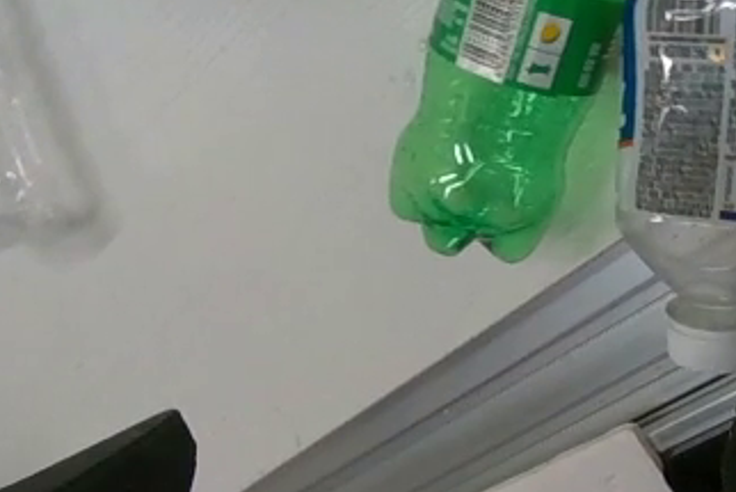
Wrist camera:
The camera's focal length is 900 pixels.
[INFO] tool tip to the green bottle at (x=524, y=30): 15.9 cm
